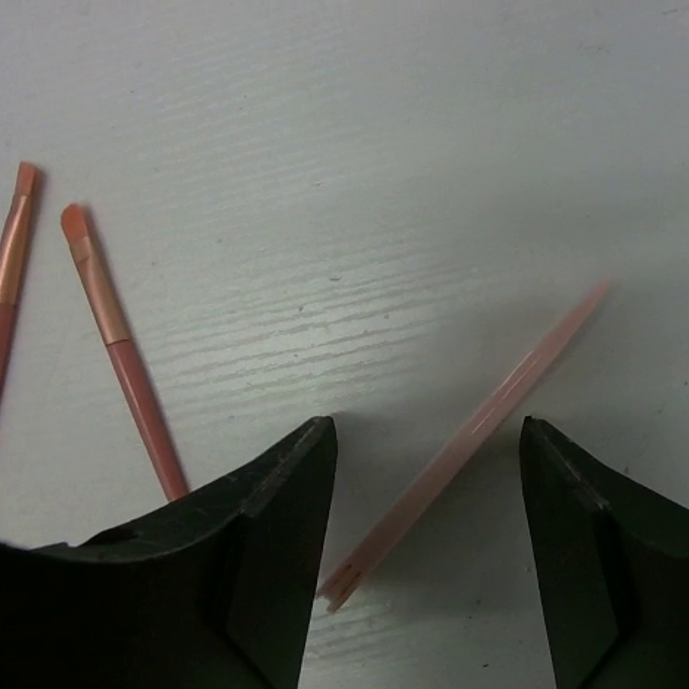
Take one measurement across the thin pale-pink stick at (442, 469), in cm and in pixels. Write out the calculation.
True size ≈ 11.0 cm
Edges: (327, 599), (608, 284)
Size in pixels = √((608 − 327)² + (599 − 284)²) = 422 px
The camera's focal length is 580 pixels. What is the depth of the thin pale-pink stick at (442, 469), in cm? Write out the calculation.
Distance from the camera = focal length × true size / size in pixels = 580 × 11.0 / 422 = 15.1 cm
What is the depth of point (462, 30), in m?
0.151
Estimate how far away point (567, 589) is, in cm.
9.7
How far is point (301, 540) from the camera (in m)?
0.111
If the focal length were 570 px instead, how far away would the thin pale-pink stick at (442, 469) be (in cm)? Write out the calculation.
Distance from the camera = focal length × true size / size in pixels = 570 × 11.0 / 422 = 14.9 cm
